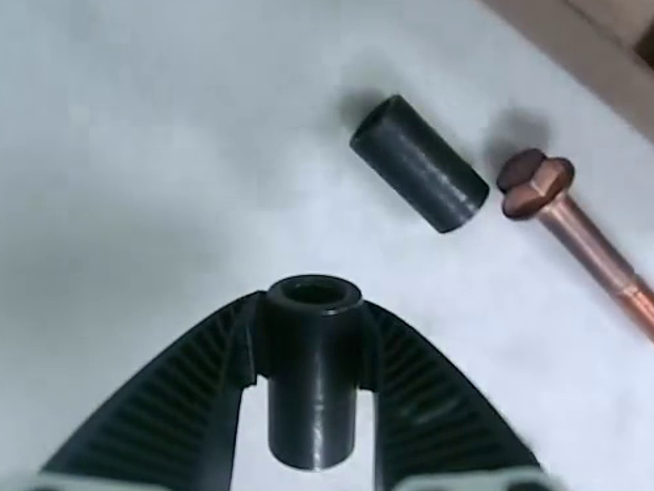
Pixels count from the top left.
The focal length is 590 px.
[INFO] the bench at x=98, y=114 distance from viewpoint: 15.3 centimetres
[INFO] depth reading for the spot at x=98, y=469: 8.5 centimetres
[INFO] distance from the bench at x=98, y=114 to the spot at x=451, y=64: 9.1 centimetres
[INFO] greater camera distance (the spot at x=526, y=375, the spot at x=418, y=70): the spot at x=526, y=375
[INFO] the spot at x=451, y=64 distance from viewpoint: 14.6 centimetres
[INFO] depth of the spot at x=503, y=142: 15.2 centimetres
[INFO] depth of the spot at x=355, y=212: 16.1 centimetres
